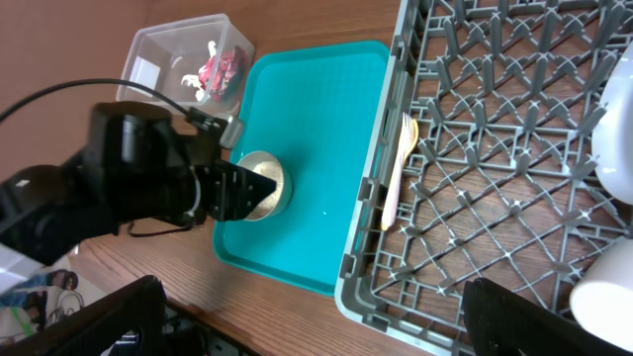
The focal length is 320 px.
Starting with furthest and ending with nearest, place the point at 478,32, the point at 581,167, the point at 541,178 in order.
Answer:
the point at 478,32
the point at 541,178
the point at 581,167

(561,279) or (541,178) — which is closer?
(561,279)

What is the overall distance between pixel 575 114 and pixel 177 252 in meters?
0.709

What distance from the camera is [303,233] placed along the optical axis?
53.2cm

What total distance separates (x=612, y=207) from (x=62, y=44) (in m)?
1.130

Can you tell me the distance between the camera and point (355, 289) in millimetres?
406

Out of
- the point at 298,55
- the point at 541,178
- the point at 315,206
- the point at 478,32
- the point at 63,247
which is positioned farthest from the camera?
the point at 298,55

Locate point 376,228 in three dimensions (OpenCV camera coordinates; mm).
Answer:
(85, 71, 435)

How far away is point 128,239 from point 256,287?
412 millimetres

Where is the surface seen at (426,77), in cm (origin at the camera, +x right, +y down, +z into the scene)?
(16.7, -14.5, 47.2)

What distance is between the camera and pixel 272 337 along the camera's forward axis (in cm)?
52.1

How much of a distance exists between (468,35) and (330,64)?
0.225 meters

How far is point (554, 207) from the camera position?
364 millimetres

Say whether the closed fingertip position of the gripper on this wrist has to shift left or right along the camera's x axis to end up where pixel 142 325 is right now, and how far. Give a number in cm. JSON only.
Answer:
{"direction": "left", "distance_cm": 4.5}

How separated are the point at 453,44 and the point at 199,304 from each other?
2.037 feet

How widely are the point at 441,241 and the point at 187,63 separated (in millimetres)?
711

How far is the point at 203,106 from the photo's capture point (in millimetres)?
617

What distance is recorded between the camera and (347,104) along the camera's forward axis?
541mm

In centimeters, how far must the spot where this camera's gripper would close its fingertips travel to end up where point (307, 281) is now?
43.2

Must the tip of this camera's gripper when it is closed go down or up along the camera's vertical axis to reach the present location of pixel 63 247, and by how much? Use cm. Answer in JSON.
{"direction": "down", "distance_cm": 3.1}

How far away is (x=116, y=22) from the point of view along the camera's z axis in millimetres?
902

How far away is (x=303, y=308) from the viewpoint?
0.504 meters

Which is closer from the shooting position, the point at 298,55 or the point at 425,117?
the point at 425,117

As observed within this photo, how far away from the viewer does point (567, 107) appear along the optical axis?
0.379 m

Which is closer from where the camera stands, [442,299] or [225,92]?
[442,299]

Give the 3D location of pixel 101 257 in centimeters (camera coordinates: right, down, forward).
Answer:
(-54.3, 20.8, 81.4)

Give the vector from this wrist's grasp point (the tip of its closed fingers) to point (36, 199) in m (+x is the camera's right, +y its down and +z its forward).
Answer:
(-0.236, -0.015, 0.175)
